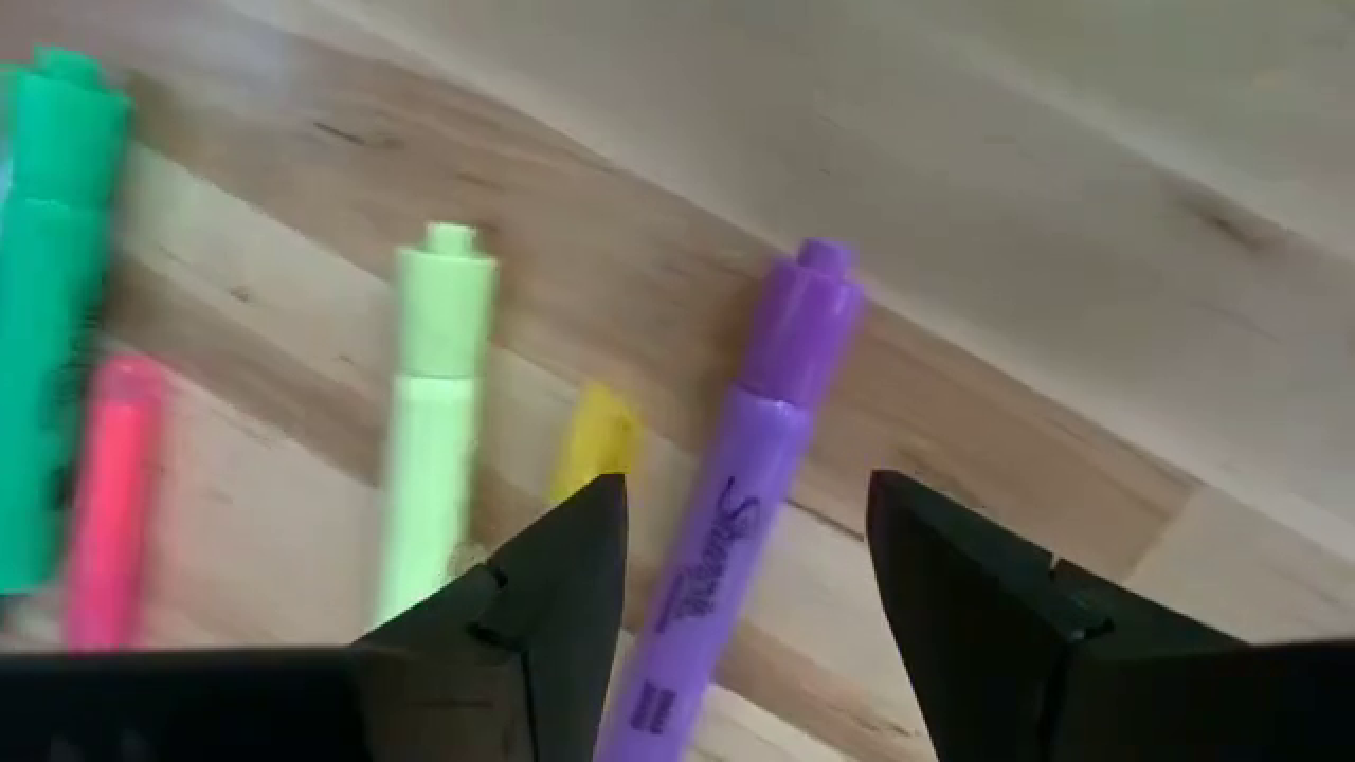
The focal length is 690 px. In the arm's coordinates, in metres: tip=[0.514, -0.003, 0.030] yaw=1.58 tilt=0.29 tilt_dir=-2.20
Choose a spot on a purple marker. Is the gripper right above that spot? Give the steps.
Purple marker: at (807, 316)
Going straight down, the gripper lands at: (770, 467)
Error right in the picture ≈ 0.006 m
Error up in the picture ≈ 0.028 m
Picture right, in the arm's axes = (cos(yaw), sin(yaw)) = (cos(1.58), sin(1.58)) = (-0.009, 1.000)
Picture up, in the arm's axes = (-sin(yaw), cos(yaw)) = (-1.000, -0.009)
Move = error right × picture right + error up × picture up = 0.006 × (-0.009, 1.000) + 0.028 × (-1.000, -0.009) = (-0.028, 0.006) m
Goal = tip + move = (0.514, -0.003) + (-0.028, 0.006) = (0.486, 0.003) m
Distance to move = √((-0.028)² + 0.006²) = 0.029 m
Lined up (within 0.02 m)? 0.029 ≥ 0.02, so no
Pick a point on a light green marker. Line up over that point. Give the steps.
Light green marker: at (449, 271)
Going straight down, the gripper lands at: (770, 467)
Error right in the picture ≈ -0.062 m
Error up in the picture ≈ 0.035 m
Picture right, in the arm's axes = (cos(yaw), sin(yaw)) = (cos(1.58), sin(1.58)) = (-0.009, 1.000)
Picture up, in the arm's axes = (-sin(yaw), cos(yaw)) = (-1.000, -0.009)
Move = error right × picture right + error up × picture up = -0.062 × (-0.009, 1.000) + 0.035 × (-1.000, -0.009) = (-0.034, -0.062) m
Goal = tip + move = (0.514, -0.003) + (-0.034, -0.062) = (0.480, -0.065) m
Distance to move = √((-0.034)² + (-0.062)²) = 0.071 m
Lined up to begin with (within 0.02 m)? 0.071 ≥ 0.02, so no
